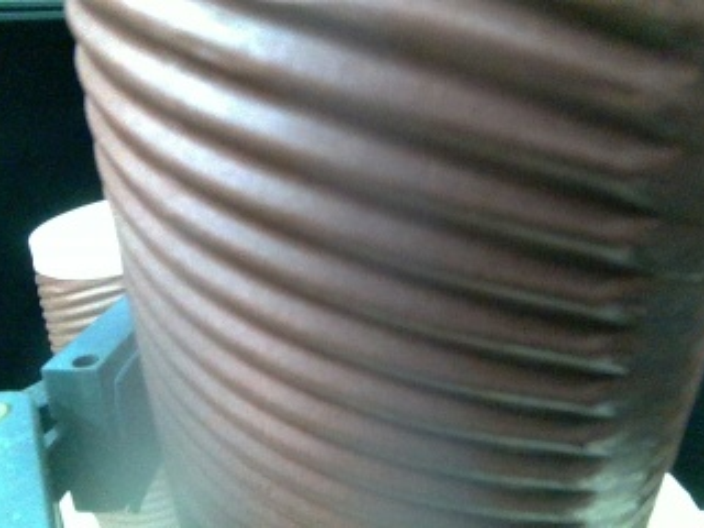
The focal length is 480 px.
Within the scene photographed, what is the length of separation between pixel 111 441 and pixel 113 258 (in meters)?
0.080

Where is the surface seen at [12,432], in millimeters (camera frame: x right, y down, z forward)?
(-43, 21, 60)

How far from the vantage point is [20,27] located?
97.3 cm

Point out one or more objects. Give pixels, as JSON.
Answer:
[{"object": "ribbed cup", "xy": [412, 273]}]

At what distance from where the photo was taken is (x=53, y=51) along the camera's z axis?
102.9 cm

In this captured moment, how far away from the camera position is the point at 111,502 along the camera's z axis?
0.228 feet

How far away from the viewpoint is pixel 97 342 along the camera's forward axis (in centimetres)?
7.0

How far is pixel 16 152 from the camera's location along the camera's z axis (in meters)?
1.007

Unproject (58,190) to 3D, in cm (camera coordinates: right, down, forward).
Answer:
(-67.1, -16.9, 108.3)

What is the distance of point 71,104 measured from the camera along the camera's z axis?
1.076m

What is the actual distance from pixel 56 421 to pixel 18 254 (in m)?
1.189

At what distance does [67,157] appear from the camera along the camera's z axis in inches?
42.75

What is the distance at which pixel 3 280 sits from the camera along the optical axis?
1016 millimetres
